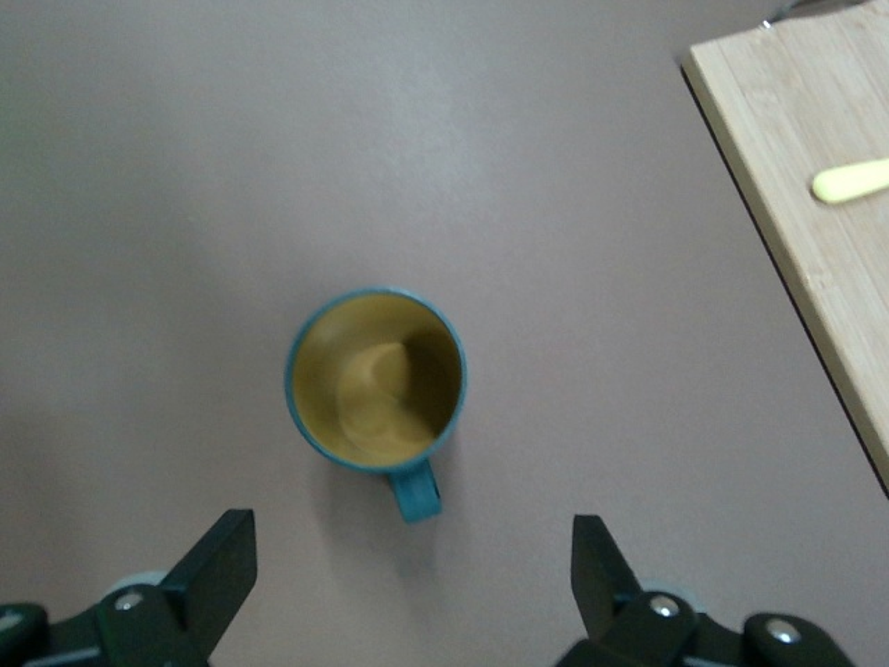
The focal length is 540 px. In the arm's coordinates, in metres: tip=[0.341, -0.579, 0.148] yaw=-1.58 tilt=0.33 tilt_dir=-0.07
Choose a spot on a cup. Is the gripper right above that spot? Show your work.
Cup: pixel (375, 378)
Where the gripper would land: (423, 521)
Offset right in the image ≈ -0.032 m
Offset up in the image ≈ 0.077 m
Image right, in the arm's axes = (cos(yaw), sin(yaw)) = (cos(-1.58), sin(-1.58)) = (-0.009, -1.000)
Image up, in the arm's axes = (-sin(yaw), cos(yaw)) = (1.000, -0.009)
Move = offset right · image right + offset up · image up = -0.032 · (-0.009, -1.000) + 0.077 · (1.000, -0.009) = (0.077, 0.031) m
Target = tip + move = (0.341, -0.579) + (0.077, 0.031) = (0.418, -0.548) m
Distance to move = √(0.077² + 0.031²) = 0.083 m
Lined up (within 0.02 m)? 0.083 ≥ 0.02, so no
